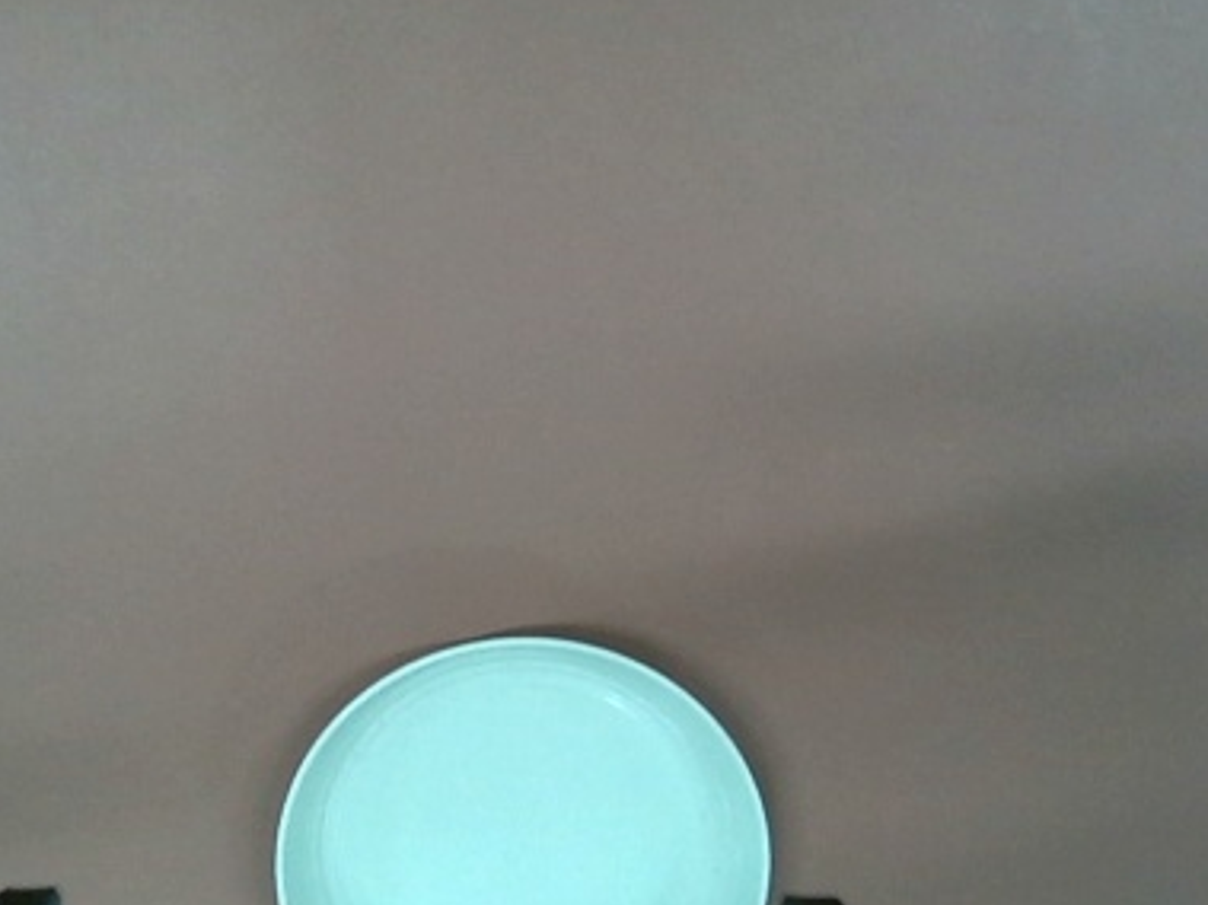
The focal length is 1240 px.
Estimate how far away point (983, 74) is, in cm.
45.8
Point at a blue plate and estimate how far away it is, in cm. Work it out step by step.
Pixel: (524, 855)
Edge pixels: (278, 863), (766, 863)
Size in pixels = 766 − 278 = 488 px
Real size ≈ 19.7 cm
Depth = focal length × real size / size in pixels = 1240 × 19.7 / 488 = 50.1 cm
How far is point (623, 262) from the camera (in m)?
0.471
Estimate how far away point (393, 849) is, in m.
0.515
